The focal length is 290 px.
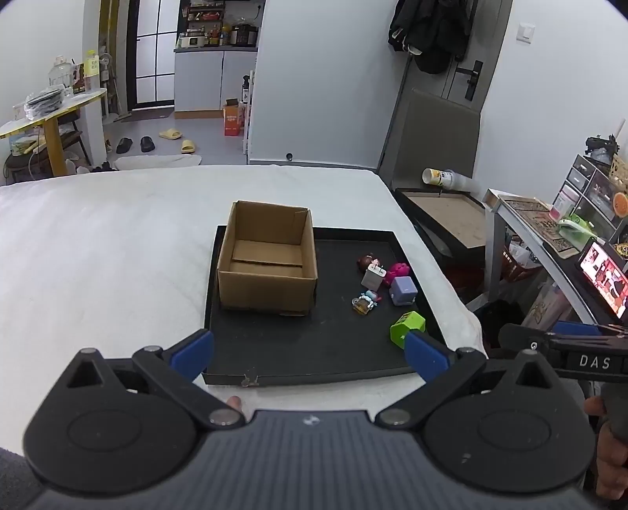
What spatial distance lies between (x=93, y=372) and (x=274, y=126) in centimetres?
187.4

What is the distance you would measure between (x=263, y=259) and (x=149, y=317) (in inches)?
9.71

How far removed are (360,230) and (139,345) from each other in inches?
20.23

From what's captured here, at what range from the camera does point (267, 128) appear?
1.71m

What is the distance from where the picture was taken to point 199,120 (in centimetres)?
242.2

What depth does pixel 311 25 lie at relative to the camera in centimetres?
127.2

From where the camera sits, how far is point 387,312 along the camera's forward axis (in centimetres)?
54.1

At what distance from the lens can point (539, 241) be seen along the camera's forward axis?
409mm

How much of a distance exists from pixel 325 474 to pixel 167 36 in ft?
11.65

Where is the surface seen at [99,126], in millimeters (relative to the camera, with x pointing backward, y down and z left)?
(-1444, -940, 1425)

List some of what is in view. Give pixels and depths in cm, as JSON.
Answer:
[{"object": "white bed", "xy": [98, 255], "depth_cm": 52.4}]

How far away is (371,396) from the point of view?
16.28 inches

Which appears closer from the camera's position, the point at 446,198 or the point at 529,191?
the point at 529,191

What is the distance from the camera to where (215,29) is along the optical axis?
213.6 centimetres

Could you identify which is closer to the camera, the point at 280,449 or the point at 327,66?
the point at 280,449

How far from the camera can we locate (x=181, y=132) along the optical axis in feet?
7.13

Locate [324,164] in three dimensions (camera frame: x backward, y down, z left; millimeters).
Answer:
(-1932, -685, -103)
